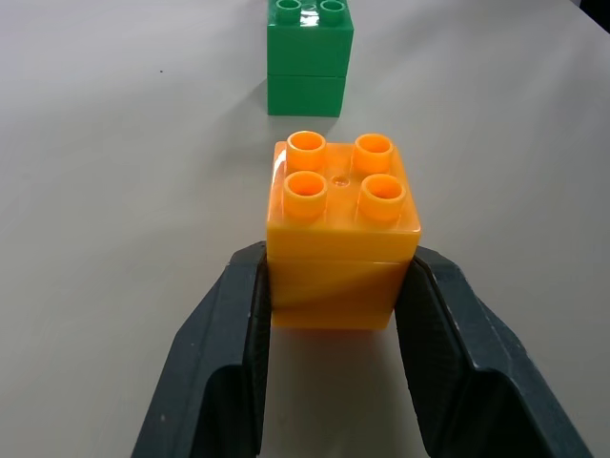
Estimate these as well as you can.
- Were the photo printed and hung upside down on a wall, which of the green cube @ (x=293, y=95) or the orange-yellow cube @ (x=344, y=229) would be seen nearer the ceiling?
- the orange-yellow cube
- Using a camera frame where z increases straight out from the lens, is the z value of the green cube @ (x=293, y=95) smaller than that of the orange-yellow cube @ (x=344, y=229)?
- no
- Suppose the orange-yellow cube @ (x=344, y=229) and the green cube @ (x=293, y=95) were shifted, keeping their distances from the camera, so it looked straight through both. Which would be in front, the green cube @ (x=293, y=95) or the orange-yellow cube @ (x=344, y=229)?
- the orange-yellow cube
